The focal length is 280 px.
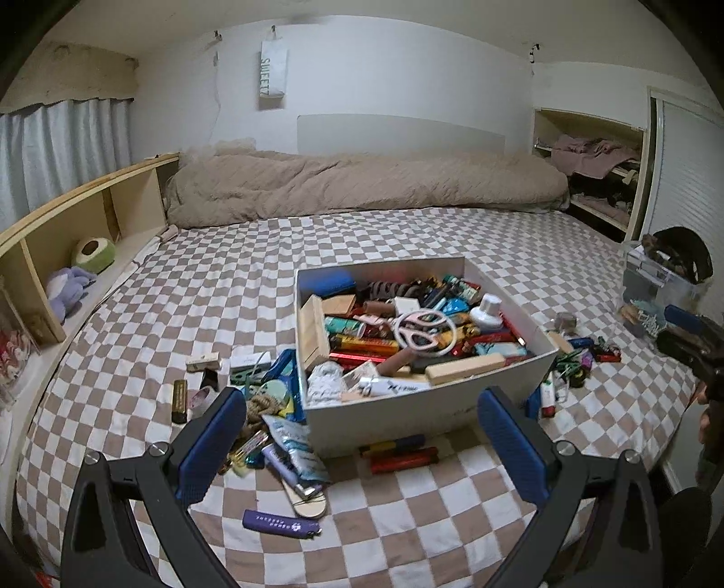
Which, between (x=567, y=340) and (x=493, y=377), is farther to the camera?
(x=567, y=340)

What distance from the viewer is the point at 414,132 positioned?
1180mm

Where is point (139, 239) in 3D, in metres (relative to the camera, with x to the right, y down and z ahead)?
(-0.830, -0.266, 0.781)

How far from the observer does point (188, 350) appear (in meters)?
0.42

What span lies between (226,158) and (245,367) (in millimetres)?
920

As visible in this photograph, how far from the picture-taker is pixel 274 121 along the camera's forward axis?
103.3 cm

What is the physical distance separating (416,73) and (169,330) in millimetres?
1492

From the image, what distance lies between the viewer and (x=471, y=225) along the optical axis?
37.27 inches

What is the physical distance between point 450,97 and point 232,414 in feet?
5.31

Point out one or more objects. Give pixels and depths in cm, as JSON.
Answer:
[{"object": "checkered bed", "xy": [407, 534], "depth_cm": 20.9}]

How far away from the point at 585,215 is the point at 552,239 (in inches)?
22.36

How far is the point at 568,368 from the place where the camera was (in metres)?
0.35

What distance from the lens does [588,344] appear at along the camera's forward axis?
0.41 m

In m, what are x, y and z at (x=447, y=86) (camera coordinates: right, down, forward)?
(0.462, -1.170, 1.050)

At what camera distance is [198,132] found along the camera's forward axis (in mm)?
955

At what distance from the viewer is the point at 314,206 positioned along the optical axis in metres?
1.00

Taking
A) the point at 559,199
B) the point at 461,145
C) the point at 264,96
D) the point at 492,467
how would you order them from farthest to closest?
the point at 461,145 → the point at 559,199 → the point at 264,96 → the point at 492,467

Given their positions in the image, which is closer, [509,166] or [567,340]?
[567,340]
